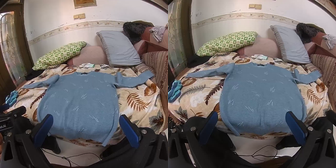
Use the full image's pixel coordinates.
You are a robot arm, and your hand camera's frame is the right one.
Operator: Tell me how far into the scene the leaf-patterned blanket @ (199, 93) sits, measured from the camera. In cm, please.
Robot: roughly 39.7 centimeters
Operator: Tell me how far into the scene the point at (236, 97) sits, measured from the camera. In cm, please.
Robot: roughly 39.3 centimeters
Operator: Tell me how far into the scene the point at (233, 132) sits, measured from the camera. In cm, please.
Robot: roughly 32.3 centimeters
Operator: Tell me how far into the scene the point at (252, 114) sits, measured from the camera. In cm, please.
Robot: roughly 33.7 centimeters
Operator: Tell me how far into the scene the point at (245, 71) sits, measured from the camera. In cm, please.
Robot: roughly 60.2 centimeters
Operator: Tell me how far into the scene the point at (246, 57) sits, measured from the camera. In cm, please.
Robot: roughly 83.2 centimeters
